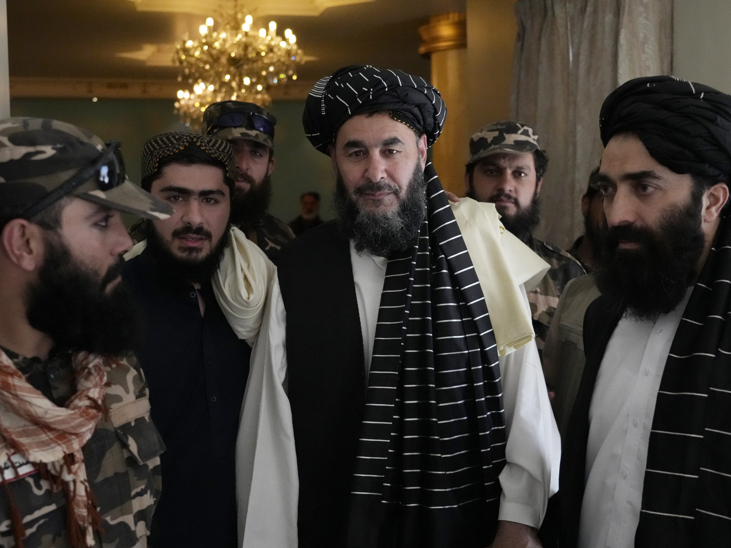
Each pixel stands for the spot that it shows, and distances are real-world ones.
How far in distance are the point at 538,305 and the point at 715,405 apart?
1522 millimetres

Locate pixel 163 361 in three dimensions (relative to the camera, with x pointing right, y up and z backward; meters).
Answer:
(-0.58, -0.25, -2.06)

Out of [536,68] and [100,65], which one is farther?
[100,65]

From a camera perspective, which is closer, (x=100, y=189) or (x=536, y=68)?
(x=100, y=189)

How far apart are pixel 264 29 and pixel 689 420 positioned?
6702 millimetres

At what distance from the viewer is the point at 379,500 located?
6.04 feet

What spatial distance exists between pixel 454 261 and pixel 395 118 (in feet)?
1.47

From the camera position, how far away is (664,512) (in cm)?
153

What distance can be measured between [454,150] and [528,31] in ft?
7.27

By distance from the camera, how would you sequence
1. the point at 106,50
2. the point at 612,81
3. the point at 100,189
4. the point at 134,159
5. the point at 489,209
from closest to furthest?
the point at 100,189 → the point at 489,209 → the point at 612,81 → the point at 106,50 → the point at 134,159

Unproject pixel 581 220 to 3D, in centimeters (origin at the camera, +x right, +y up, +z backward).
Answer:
(135, 33, -453)

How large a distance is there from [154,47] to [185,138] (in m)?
7.94

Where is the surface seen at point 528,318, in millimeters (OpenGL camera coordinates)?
(428, -117, -1903)

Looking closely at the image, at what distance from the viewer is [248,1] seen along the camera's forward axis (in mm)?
7543

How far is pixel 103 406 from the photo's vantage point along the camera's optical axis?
156cm

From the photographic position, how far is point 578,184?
4427 millimetres

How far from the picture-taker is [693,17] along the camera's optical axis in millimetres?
3721

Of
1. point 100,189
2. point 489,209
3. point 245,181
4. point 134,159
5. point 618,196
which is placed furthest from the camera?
point 134,159

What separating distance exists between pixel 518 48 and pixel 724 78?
6.47 ft

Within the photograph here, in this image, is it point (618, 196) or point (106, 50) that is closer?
point (618, 196)

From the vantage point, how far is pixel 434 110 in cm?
213

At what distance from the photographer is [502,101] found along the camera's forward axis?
19.6ft

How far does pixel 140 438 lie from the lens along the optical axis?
1.60m
